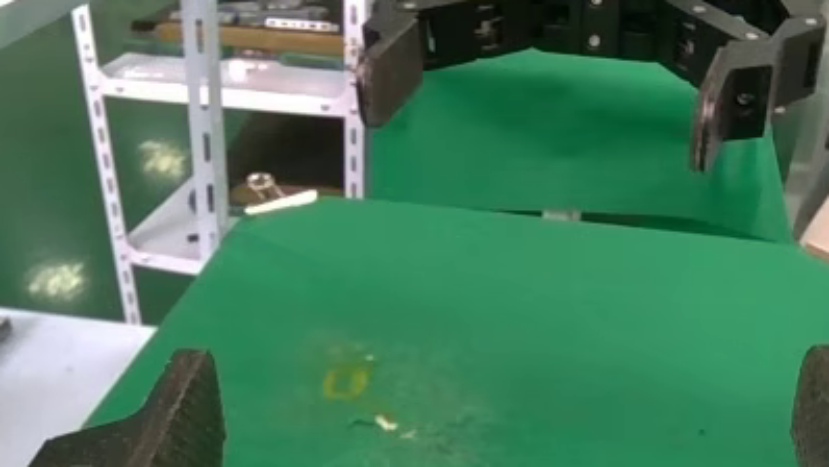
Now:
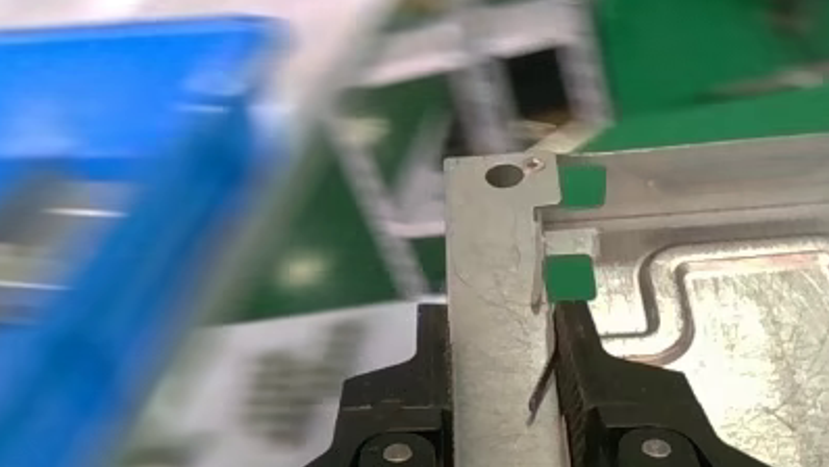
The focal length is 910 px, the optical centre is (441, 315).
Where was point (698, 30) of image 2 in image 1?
[466, 146]
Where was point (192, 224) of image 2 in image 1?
out of view
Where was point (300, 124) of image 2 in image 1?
out of view
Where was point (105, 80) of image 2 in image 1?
out of view
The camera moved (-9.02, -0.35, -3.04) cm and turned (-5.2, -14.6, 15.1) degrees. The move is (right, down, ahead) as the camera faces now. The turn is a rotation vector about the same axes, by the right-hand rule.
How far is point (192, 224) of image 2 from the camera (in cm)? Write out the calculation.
Same point in image 1: out of view, so can't triangulate
Estimated depth ≈ 36.2 cm
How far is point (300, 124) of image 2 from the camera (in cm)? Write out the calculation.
Same point in image 1: out of view, so can't triangulate
Estimated depth ≈ 46.4 cm
